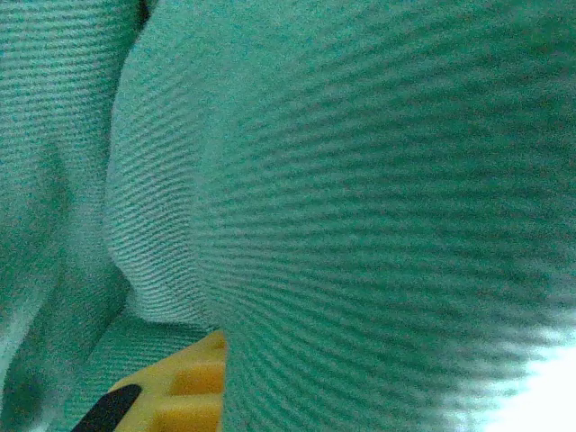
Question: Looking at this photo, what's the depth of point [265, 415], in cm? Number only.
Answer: 5.4

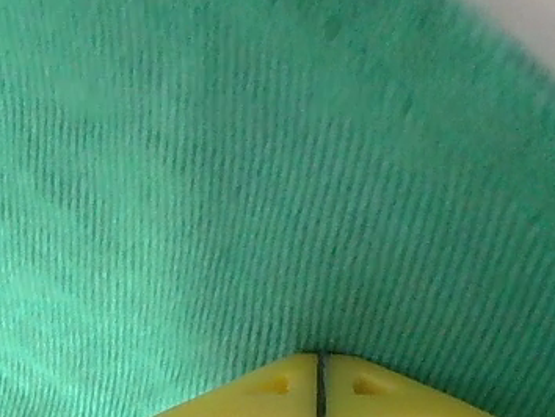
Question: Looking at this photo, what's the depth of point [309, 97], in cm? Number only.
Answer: 7.6

